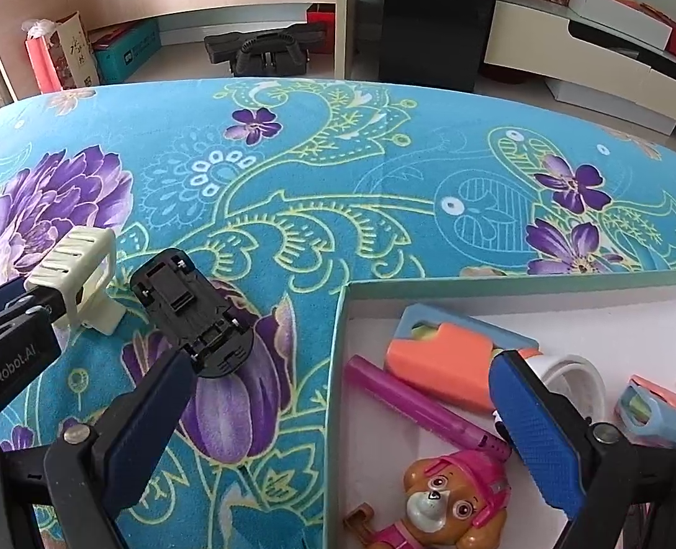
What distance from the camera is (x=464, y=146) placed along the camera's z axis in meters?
0.256

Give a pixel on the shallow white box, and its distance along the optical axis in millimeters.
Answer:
(539,285), 171 millimeters

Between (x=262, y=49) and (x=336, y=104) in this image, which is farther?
(x=262, y=49)

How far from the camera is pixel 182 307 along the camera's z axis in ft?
0.548

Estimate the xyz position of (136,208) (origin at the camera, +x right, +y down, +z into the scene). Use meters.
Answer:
(-0.135, -0.042, 0.228)

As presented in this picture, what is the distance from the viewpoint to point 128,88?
32.7cm

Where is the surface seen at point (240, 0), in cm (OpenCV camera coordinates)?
(-34.9, -96.2, 106.1)

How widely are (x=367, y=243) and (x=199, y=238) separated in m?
0.099

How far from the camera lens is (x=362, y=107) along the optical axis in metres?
0.280

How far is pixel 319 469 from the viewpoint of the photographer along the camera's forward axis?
0.149 metres

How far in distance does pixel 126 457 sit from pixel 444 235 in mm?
195

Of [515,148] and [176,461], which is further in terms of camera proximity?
[515,148]

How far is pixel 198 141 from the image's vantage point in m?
0.261

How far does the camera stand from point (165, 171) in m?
0.246

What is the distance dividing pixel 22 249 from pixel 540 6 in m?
1.361

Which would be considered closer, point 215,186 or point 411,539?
point 411,539

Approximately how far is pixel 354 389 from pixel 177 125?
0.811ft

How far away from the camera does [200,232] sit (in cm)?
21.6

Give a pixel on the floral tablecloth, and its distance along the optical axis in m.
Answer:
[402,169], 0.243 m

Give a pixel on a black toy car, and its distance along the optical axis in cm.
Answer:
(197, 318), 16.7 cm
